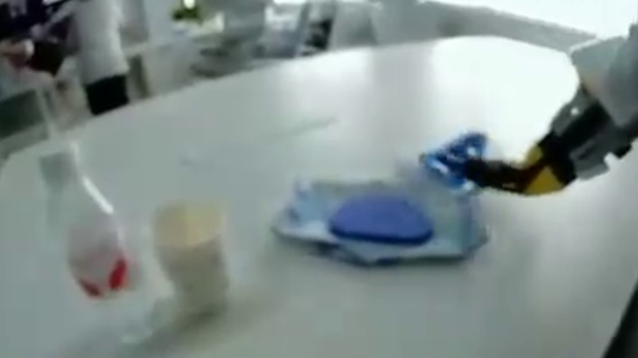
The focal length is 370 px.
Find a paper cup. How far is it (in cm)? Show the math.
Location: (188, 230)
Endpoints: (186, 204), (195, 314)
Span in the image = √((195 - 186)² + (314 - 204)²) = 110 px
True span ≈ 9.5 cm
Depth = focal length × true span / span in the image = 370 × 9.5 / 110 = 32.0 cm
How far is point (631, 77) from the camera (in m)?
0.20
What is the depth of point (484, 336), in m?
0.27
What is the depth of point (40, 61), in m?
1.58
